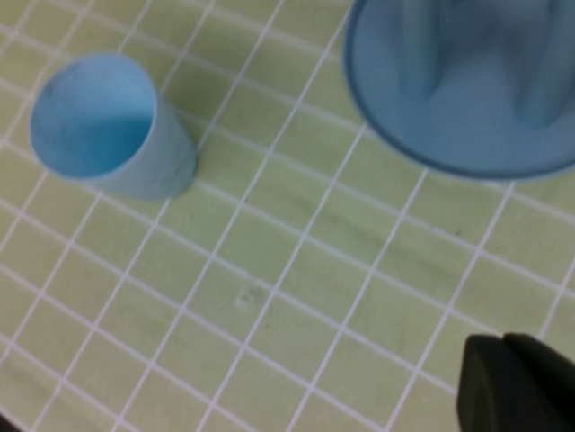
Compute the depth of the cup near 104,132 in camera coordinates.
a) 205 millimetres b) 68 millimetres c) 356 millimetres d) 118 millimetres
c
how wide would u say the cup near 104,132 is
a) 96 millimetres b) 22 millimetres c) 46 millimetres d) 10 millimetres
a
